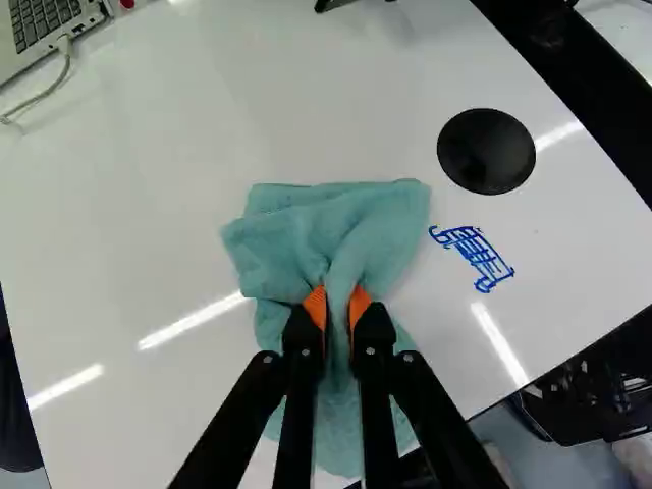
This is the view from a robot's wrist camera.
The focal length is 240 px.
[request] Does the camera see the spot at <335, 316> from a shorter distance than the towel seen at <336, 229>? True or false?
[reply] true
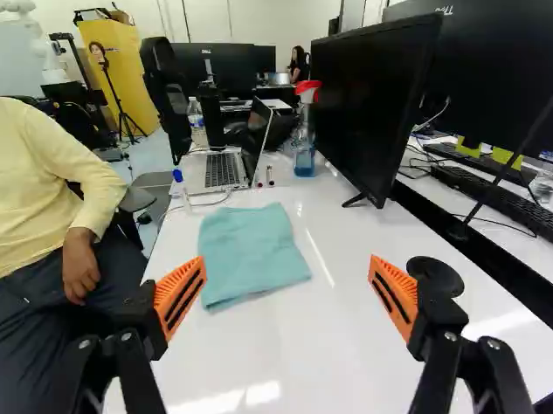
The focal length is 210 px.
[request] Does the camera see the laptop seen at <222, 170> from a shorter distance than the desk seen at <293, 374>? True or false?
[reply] false
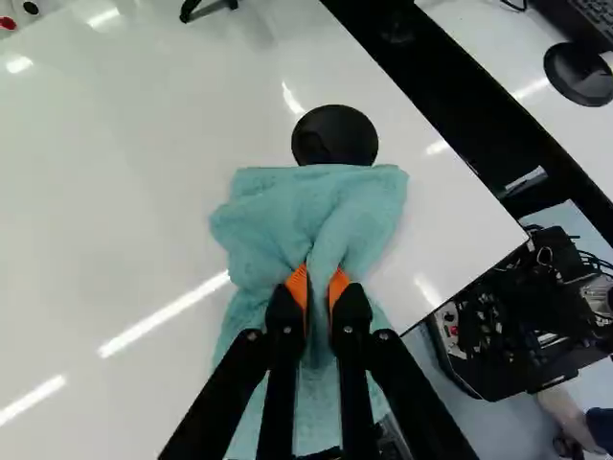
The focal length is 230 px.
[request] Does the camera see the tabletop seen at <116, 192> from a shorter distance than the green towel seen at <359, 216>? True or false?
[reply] false
